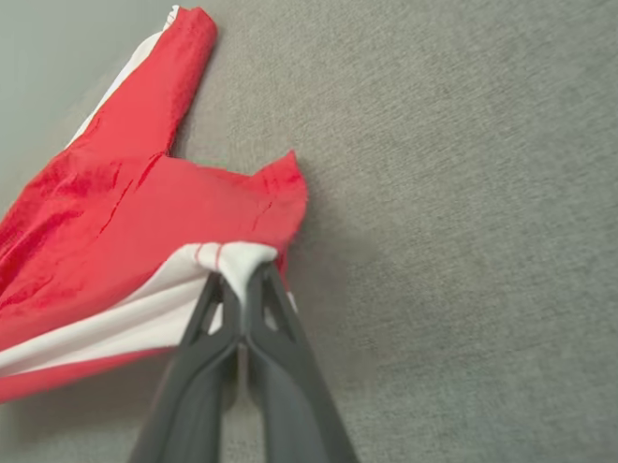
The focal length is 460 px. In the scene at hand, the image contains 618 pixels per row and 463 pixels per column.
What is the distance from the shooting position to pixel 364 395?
189 mm

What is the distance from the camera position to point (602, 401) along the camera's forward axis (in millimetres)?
154

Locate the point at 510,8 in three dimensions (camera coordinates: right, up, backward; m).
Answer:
(0.086, 0.097, -0.218)

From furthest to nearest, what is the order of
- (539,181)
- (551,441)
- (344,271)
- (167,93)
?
(167,93) > (344,271) > (539,181) > (551,441)

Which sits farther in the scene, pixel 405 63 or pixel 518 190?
pixel 405 63

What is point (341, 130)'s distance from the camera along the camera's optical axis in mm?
240

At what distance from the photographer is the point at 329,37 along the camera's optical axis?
0.276 metres

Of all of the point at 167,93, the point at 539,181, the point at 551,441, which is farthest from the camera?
the point at 167,93

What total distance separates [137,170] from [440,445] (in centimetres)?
24.0

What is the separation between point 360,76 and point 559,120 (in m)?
0.097

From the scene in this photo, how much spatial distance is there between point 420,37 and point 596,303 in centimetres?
14.4

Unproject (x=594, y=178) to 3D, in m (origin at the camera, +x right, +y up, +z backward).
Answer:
(0.095, 0.018, -0.175)

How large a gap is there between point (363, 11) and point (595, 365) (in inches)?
8.18

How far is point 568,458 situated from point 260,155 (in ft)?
0.626

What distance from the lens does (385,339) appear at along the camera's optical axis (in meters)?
0.191

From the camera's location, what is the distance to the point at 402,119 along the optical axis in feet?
0.735

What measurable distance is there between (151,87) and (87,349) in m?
0.226

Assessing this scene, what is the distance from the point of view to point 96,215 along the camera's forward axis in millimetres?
311

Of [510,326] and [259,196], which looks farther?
[259,196]

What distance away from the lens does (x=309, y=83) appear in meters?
0.267

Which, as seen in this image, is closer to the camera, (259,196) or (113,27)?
(259,196)

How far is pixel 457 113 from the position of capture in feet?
0.691

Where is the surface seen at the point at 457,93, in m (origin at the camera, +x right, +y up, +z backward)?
(0.063, 0.060, -0.214)
